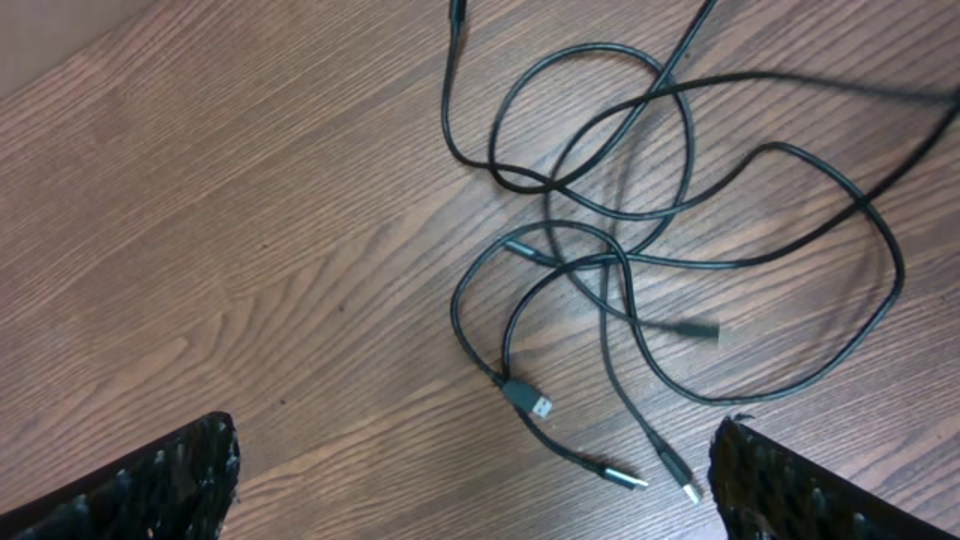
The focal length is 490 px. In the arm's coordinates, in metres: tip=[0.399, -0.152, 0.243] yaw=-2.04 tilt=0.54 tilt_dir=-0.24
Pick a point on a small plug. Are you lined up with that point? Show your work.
Small plug: at (521, 395)
Going straight down, the gripper lands at: (527, 342)
Offset right in the picture ≈ -0.003 m
Offset up in the picture ≈ -0.035 m
Picture right, in the arm's axes = (cos(yaw), sin(yaw)) = (cos(-2.04), sin(-2.04)) = (-0.452, -0.892)
Picture up, in the arm's axes = (-sin(yaw), cos(yaw)) = (0.892, -0.452)
Move = offset right × picture right + offset up × picture up = -0.003 × (-0.452, -0.892) + (-0.035) × (0.892, -0.452) = (-0.030, 0.018) m
Target = tip + move = (0.399, -0.152) + (-0.030, 0.018) = (0.369, -0.134) m
Distance to move = √((-0.030)² + 0.018²) = 0.035 m
Lined up (within 0.02 m)? 0.035 ≥ 0.02, so no
